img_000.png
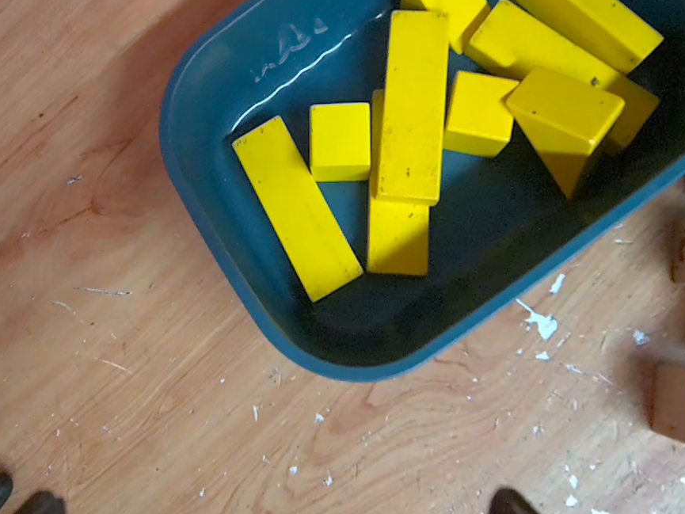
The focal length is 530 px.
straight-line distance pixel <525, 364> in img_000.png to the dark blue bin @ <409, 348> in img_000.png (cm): 8.2
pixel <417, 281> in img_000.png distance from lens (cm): 28.1
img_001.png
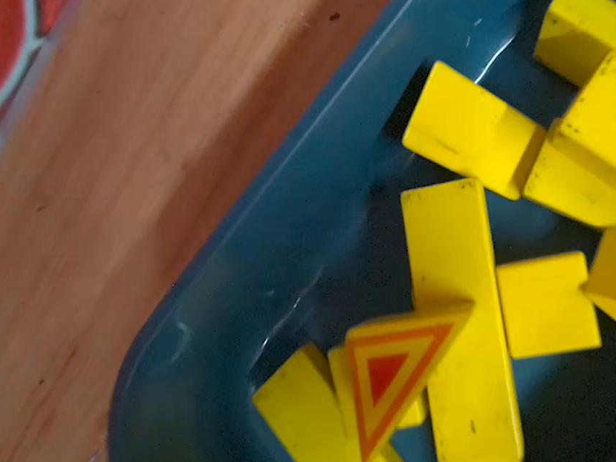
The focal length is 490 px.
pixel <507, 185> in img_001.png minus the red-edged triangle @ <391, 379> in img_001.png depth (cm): 3.0
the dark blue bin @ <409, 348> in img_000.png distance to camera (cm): 22.8
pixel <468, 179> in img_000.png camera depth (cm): 28.9
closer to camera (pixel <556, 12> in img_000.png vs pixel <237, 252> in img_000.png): pixel <237, 252> in img_000.png
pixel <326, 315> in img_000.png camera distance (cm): 27.9
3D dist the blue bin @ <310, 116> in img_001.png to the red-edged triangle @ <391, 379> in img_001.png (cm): 7.8
